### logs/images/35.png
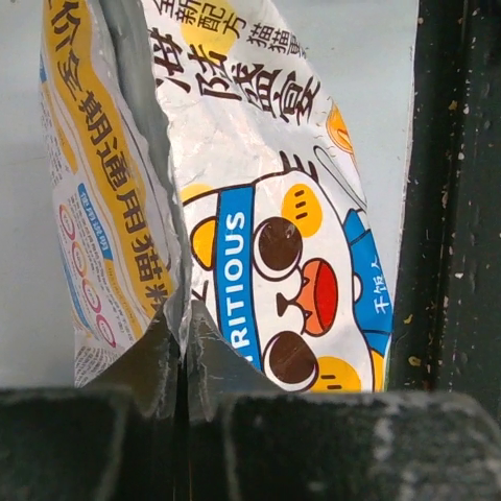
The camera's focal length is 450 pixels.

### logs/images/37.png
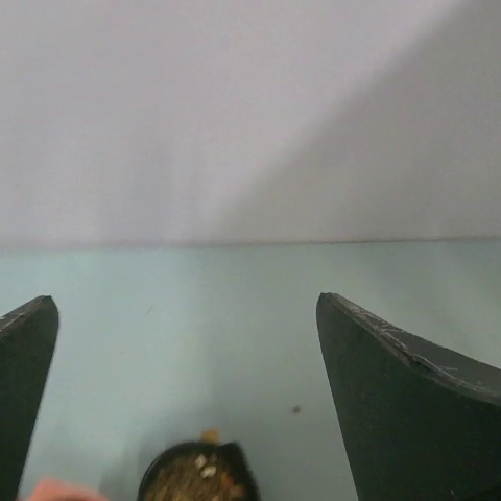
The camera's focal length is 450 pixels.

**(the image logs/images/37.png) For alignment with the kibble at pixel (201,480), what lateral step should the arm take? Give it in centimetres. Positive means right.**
+1.2

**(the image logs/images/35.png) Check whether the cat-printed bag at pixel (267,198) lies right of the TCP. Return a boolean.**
True

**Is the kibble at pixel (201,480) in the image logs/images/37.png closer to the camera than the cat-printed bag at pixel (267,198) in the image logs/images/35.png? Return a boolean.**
False

